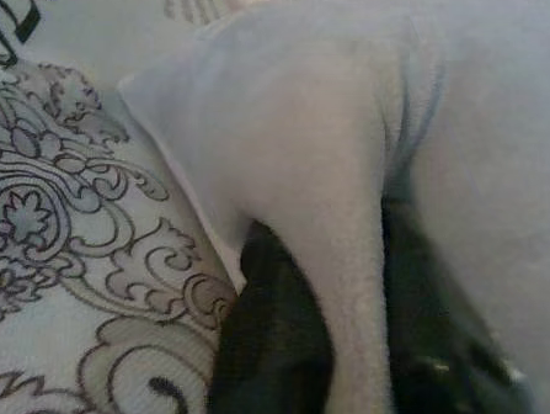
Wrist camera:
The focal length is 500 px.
camera distance: the spot at <154, 272> less than the spot at <459, 217>? Return JSON. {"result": false}
Depth estimate for the spot at <27, 139>, please. (in mm) Return JSON. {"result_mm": 146}
What's the distance from my viewpoint to the spot at <422, 86>? (in mm) Return JSON. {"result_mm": 103}
How far does the camera sit from the spot at <369, 207>? (in mm) Return JSON. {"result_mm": 70}
Depth to the spot at <516, 138>, please. (in mm) Return JSON. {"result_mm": 96}
Estimate the real-world distance between the spot at <459, 217> and the spot at <27, 139>. (in mm) Return JSON. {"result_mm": 120}
Please give distance of the spot at <422, 86> from the spot at <154, 272>. (in mm) Return JSON. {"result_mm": 77}
